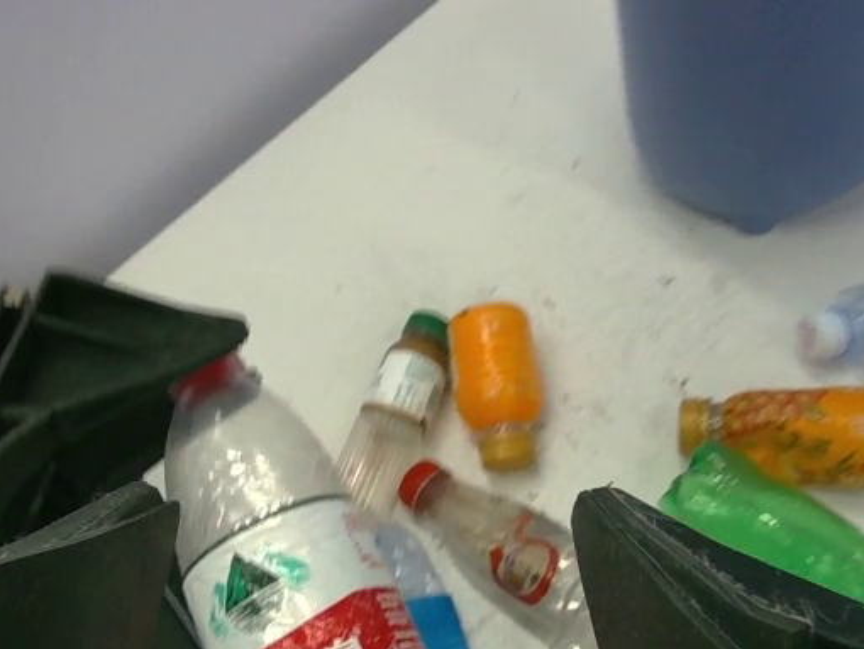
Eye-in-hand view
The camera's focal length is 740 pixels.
Query: In image coordinates where x increases rightward, what sign, positive or negative, does the horizontal displacement from the green bottle near (776, 527) to the orange bottle near (495, 382) have?
Result: Negative.
Query: To switch this shot from landscape to portrait, suppose you rotate it a quarter turn to the right, clockwise. Would the orange bottle near (495, 382) then sit above or below the green bottle near (776, 527)?
Result: Above.
